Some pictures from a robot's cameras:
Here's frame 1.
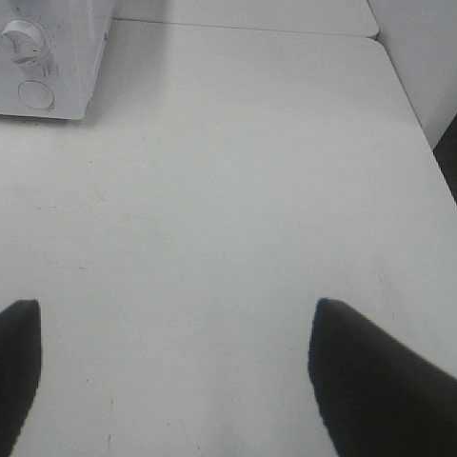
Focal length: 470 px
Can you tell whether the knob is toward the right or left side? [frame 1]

left

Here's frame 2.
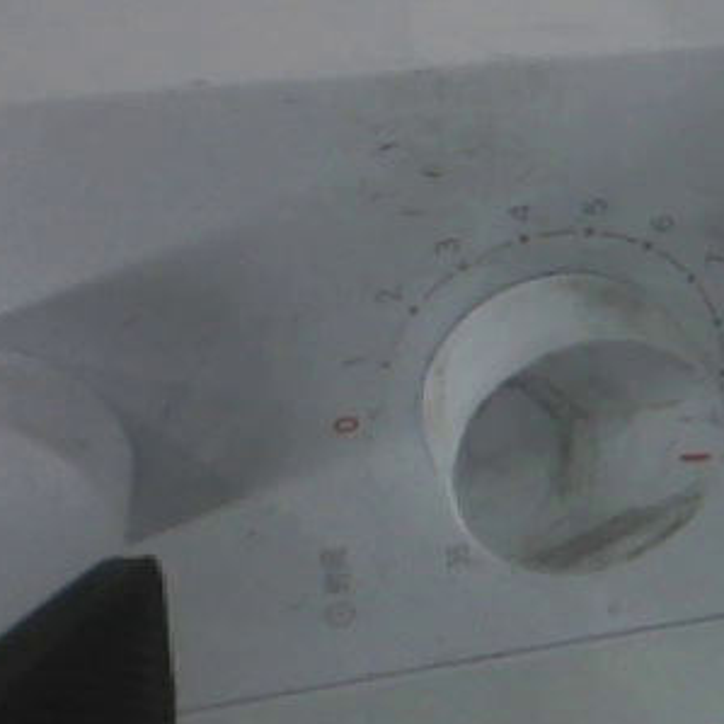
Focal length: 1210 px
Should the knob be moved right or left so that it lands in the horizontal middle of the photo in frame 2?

left

